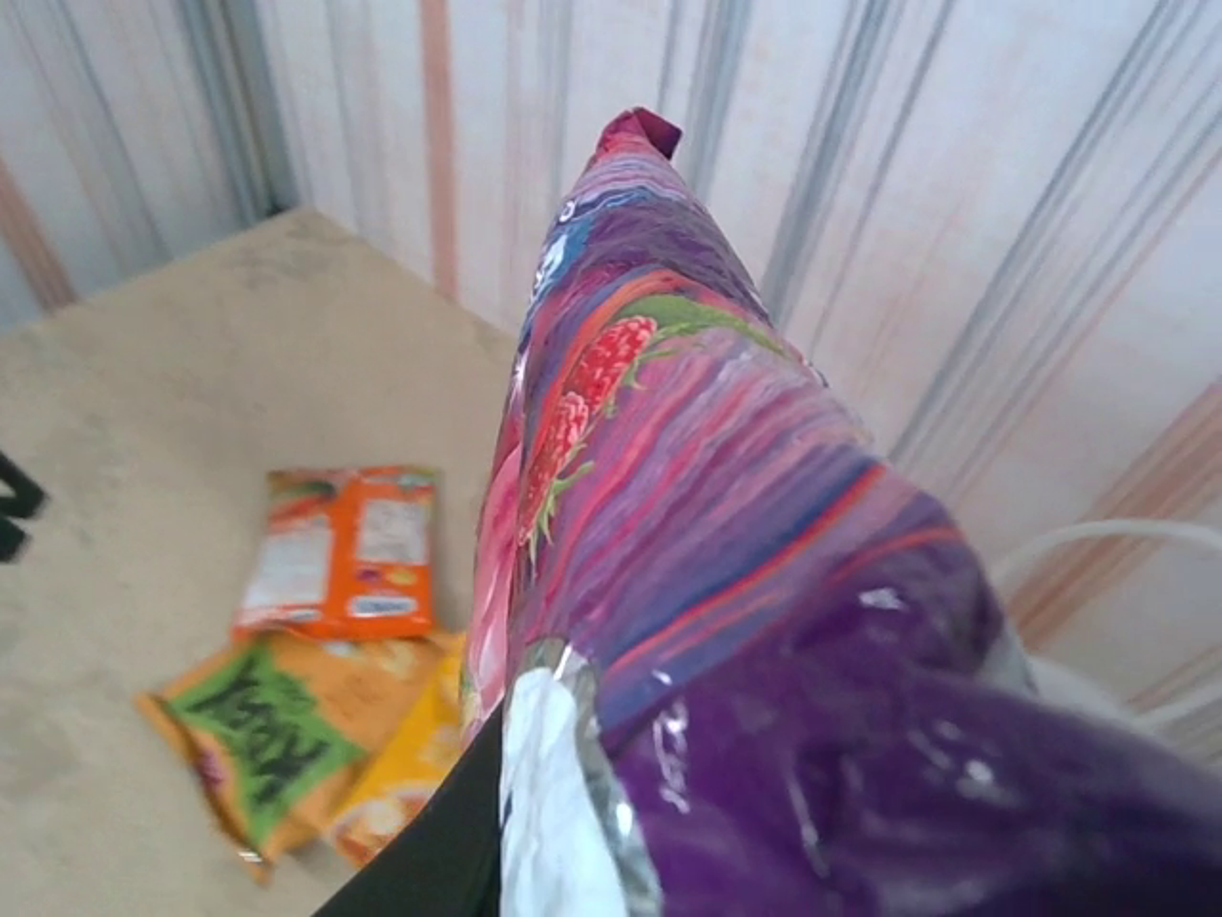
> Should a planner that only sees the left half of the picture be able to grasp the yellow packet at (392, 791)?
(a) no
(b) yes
b
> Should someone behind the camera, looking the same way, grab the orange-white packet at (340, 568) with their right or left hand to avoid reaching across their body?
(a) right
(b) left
b
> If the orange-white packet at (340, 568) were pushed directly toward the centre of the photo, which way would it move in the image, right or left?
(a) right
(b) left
a
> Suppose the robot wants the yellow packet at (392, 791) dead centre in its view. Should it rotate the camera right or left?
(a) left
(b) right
a
